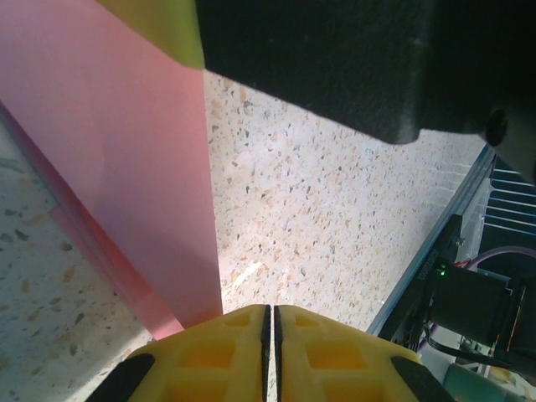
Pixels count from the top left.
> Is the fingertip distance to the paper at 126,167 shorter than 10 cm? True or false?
true
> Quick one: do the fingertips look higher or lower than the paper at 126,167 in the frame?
lower
